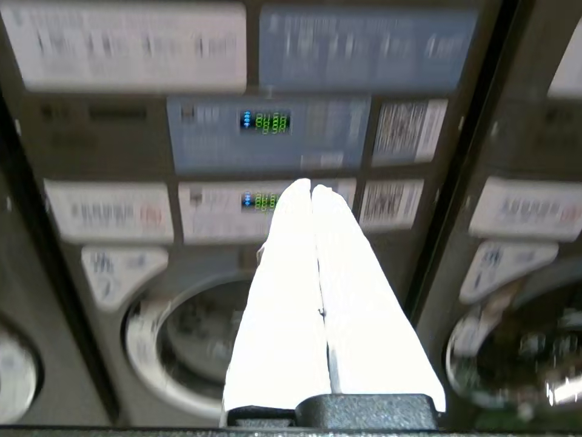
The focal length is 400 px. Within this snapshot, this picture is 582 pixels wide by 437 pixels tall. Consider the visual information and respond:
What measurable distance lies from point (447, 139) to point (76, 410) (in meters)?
1.036

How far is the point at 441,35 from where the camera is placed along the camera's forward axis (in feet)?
1.736

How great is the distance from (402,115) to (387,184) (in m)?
0.118

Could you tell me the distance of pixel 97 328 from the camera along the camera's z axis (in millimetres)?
794

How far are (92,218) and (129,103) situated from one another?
0.213 m

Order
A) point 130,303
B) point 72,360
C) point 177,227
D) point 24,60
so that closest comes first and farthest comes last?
1. point 24,60
2. point 177,227
3. point 130,303
4. point 72,360

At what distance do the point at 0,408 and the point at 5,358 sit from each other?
175mm

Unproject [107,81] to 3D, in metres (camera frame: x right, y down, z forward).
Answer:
(-0.236, -0.175, 0.499)

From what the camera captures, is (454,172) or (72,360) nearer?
(454,172)

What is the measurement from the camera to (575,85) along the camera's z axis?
0.569 meters

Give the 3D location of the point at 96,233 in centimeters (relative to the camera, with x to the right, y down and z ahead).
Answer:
(-32.4, 2.5, 64.0)

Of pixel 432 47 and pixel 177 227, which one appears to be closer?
pixel 432 47

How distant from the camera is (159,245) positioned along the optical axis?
66.4cm

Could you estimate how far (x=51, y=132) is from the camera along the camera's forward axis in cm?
53.2

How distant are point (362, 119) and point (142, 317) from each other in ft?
1.836

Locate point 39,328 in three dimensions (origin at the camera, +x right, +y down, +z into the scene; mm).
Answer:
(-512, 222, 777)

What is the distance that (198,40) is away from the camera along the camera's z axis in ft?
1.585

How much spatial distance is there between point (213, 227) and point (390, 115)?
32.6 cm

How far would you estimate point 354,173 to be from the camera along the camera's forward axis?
631 mm

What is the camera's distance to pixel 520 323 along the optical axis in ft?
2.855

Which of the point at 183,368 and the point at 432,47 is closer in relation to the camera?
the point at 432,47

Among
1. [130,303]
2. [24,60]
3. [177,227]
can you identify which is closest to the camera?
[24,60]

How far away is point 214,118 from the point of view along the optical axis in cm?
54.2
